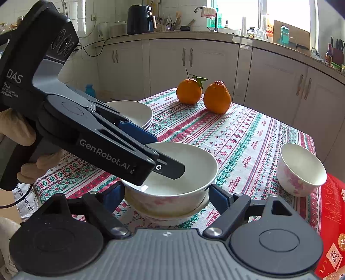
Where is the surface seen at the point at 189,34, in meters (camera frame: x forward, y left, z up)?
(0.903, -0.158, 0.789)

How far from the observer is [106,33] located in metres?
1.397

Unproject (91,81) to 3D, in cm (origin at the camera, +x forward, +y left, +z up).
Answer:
(167.7, 92.0, 79.6)

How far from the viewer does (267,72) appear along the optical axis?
77.5 centimetres

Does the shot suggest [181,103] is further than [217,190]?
Yes

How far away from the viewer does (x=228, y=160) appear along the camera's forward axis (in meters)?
0.287

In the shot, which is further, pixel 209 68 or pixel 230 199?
pixel 209 68

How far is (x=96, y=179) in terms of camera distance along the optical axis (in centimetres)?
24.5

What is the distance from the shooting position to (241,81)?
3.003 feet

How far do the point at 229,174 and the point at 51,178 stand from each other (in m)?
0.319

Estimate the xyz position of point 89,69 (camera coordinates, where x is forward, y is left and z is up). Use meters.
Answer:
(1.574, 0.923, 0.930)

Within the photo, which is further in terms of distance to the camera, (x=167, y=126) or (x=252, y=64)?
(x=252, y=64)

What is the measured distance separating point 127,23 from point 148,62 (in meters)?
0.484

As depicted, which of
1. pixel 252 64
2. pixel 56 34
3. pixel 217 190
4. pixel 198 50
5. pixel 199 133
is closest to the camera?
pixel 56 34

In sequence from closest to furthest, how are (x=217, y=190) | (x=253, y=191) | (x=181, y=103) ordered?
1. (x=217, y=190)
2. (x=253, y=191)
3. (x=181, y=103)

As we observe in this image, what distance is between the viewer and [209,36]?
84.2cm

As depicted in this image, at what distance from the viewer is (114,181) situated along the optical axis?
244 mm

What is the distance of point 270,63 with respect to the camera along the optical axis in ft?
2.388

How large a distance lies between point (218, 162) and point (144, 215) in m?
0.190

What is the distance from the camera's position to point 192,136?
350 mm

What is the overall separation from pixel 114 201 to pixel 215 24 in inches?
60.28

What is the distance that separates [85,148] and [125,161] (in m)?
0.026

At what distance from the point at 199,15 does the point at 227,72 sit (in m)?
0.833
